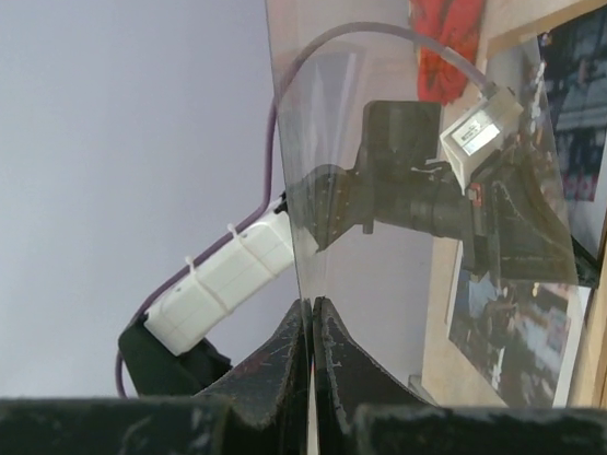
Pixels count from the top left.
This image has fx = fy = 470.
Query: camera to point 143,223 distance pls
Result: 84.0 cm
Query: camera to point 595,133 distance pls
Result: 39.1 cm
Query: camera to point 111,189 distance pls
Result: 83.5 cm
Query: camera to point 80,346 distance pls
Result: 83.9 cm
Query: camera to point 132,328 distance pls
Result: 45.1 cm
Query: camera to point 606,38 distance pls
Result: 38.7 cm
